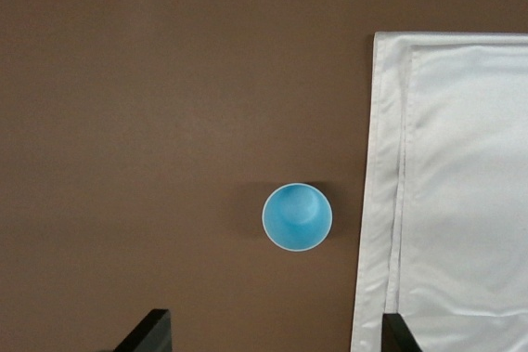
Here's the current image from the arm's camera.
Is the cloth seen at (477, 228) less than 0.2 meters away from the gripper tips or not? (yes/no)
no

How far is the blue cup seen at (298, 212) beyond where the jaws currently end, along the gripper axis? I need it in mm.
317 millimeters in the pointing direction.

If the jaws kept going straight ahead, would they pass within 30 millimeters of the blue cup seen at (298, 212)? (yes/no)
yes

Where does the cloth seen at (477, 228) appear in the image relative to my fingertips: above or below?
The cloth seen at (477, 228) appears above the fingertips in the image.

